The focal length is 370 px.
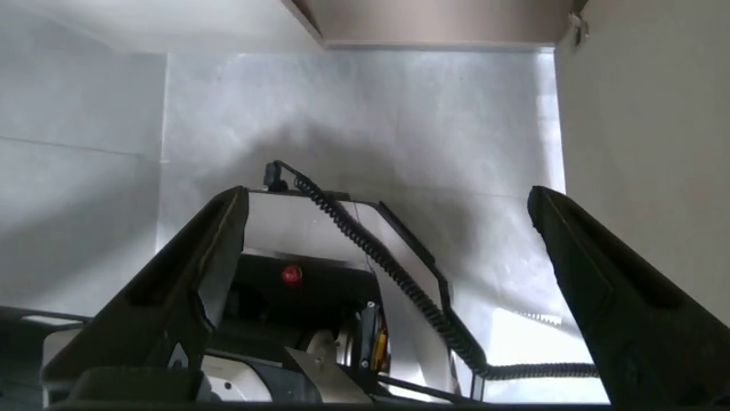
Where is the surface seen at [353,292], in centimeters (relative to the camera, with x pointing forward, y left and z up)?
(57.5, 1.6, -13.4)

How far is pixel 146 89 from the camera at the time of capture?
846 mm

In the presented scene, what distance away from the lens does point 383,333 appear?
1.871 feet

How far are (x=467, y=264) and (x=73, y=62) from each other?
85.2 centimetres

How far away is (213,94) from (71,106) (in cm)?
28.0

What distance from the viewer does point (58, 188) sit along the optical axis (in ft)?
2.317

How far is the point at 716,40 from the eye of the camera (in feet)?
0.733

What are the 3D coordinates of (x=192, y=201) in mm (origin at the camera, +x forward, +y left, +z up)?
(898, 413, 10)

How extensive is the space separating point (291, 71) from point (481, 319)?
2.211 ft

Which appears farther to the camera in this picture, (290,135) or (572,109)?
(290,135)

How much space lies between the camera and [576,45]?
1.604ft

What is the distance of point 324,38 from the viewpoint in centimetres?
69.2

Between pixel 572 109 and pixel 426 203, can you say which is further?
pixel 426 203

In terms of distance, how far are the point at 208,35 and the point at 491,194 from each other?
1.908 feet

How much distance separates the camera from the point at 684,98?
0.846 ft

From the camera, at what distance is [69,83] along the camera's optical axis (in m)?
0.691

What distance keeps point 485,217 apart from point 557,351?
0.959 feet

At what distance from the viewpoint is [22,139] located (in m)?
0.639

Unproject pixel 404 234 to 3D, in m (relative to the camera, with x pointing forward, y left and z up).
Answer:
(0.564, -0.062, -0.044)

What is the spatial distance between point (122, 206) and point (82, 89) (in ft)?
0.833
